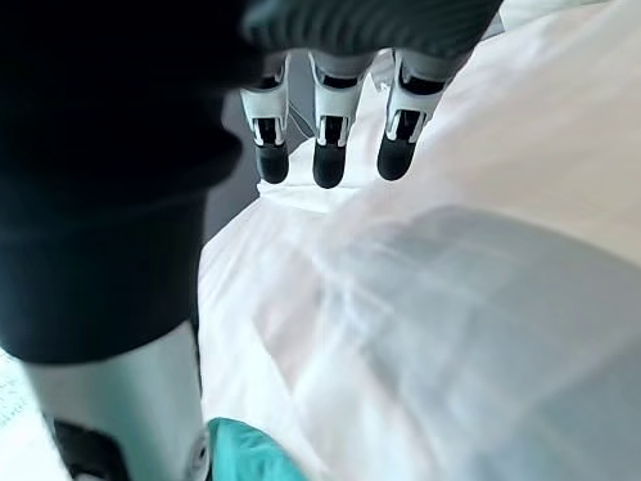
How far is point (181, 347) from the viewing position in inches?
3.22

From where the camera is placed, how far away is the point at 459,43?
0.275 feet

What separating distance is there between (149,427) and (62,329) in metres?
0.031

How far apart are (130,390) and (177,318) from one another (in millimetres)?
18

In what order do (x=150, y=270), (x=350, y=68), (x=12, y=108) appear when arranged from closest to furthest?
(x=12, y=108) → (x=150, y=270) → (x=350, y=68)

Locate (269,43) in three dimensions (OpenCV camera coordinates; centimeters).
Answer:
(-0.8, -3.2, 6.4)

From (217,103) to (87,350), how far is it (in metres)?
0.050

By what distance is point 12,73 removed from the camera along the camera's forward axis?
1.75 inches

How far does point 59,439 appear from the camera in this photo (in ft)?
0.259

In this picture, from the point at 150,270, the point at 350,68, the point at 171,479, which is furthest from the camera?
the point at 350,68

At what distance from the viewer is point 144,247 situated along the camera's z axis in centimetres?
6.4

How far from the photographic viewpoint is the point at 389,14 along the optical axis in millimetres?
71

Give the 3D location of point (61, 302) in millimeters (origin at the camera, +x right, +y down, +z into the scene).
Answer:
(-43, 10, 62)

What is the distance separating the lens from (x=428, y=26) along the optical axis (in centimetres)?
7.6

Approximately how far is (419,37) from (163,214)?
0.191 ft

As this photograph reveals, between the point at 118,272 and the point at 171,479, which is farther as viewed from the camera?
the point at 171,479

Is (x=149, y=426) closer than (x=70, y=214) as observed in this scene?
No

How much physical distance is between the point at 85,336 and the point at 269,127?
5.70 inches

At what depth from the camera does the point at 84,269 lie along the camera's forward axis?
0.197 feet

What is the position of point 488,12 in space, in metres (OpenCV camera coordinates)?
(0.033, -0.045, 0.081)

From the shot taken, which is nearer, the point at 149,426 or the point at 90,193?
the point at 90,193

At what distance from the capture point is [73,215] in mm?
54
